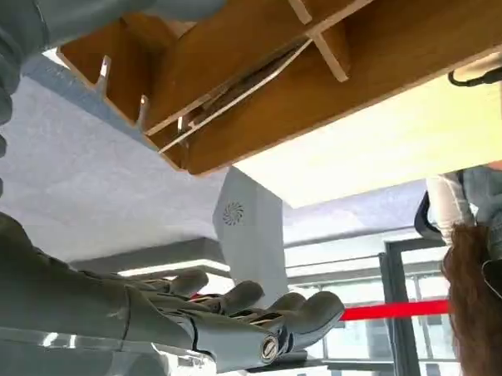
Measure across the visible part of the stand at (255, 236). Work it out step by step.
Actual size ~ 25.8 cm
Endpoints: (219, 239), (283, 234)
Size in pixels = sqrt((283 - 219)**2 + (239 - 234)**2) = 64 px
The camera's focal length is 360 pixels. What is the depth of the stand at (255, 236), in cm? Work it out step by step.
Depth = focal length * actual size / size in pixels = 360 * 25.8 / 64 = 145.1 cm
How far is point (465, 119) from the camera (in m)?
0.380
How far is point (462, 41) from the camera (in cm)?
12.0
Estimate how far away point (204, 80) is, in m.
0.168
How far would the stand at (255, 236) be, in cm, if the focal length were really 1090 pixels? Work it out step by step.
Depth = focal length * actual size / size in pixels = 1090 * 25.8 / 64 = 439.4 cm
